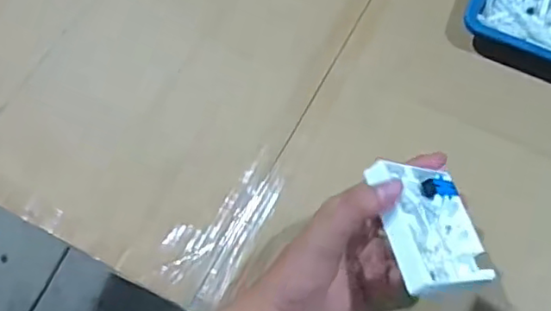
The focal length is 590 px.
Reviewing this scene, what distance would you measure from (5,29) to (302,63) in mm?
326

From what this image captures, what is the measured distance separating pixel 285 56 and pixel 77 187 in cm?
23.1

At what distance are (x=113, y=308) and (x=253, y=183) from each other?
2.677 feet

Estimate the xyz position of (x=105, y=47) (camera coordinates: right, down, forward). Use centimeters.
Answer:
(-17.7, -11.6, 65.5)

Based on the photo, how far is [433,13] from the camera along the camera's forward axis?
603mm

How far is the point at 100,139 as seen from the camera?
1.996 ft

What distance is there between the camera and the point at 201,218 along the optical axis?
1.828 feet

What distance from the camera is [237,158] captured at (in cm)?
56.9

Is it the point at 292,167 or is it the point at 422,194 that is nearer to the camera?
the point at 422,194

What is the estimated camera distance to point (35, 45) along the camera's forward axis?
2.183ft

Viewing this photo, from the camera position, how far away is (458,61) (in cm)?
58.5

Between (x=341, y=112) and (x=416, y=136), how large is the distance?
0.080 metres

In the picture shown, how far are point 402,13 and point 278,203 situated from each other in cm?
23.7

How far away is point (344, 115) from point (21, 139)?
12.40 inches

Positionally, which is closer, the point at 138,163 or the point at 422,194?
the point at 422,194

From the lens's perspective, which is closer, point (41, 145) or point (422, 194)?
point (422, 194)

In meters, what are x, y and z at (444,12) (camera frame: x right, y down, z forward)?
(0.180, -0.151, 0.603)

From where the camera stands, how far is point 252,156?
568mm

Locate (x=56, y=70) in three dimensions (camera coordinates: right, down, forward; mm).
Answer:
(-224, -90, 652)

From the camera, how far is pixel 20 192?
59.0cm

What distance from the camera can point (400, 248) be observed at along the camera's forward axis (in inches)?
14.48
